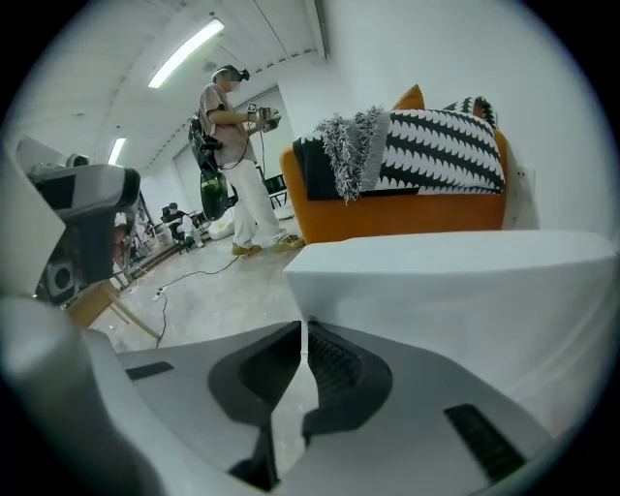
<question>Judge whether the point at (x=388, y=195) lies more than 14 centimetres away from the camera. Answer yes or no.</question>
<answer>Yes</answer>
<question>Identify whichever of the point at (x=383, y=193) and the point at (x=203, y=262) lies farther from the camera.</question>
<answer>The point at (x=203, y=262)</answer>
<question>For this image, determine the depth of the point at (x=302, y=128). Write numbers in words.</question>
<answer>Two hundred fourteen centimetres</answer>
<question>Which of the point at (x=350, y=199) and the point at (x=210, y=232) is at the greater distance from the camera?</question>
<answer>The point at (x=210, y=232)</answer>
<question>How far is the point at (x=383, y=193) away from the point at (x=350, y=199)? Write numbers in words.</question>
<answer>Eight centimetres</answer>
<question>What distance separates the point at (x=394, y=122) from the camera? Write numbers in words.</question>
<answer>Twenty-two centimetres</answer>
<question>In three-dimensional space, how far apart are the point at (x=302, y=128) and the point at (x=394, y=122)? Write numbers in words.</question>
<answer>Two hundred sixty-nine centimetres</answer>
